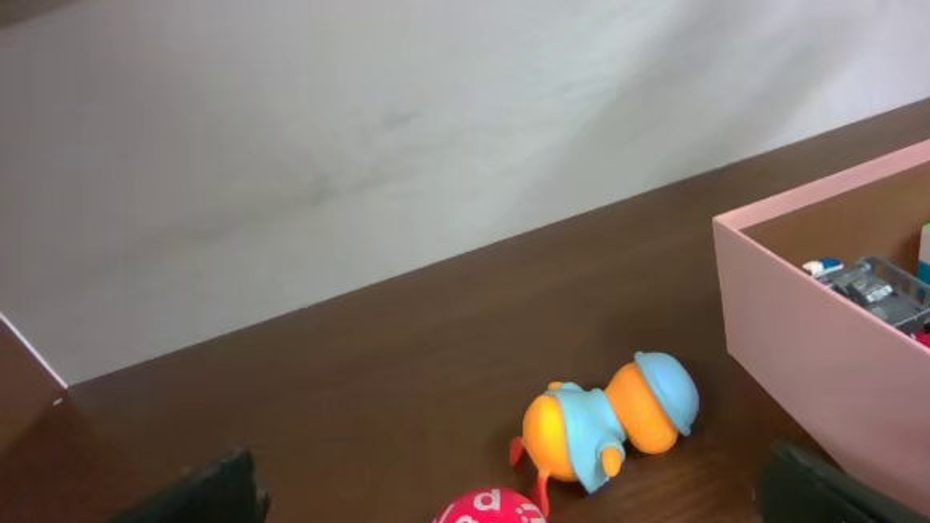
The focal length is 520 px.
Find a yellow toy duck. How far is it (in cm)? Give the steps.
Position in the image: (582, 422)
Endpoints: (532, 460), (687, 373)
Apparent span = √((687 - 532)² + (460 - 373)²) = 178 px
Real span ≈ 10.0 cm
Depth = focal length × real span / apparent span = 520 × 10.0 / 178 = 29.2 cm
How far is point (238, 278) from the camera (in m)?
0.613
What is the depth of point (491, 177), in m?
0.601
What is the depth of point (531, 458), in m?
0.300
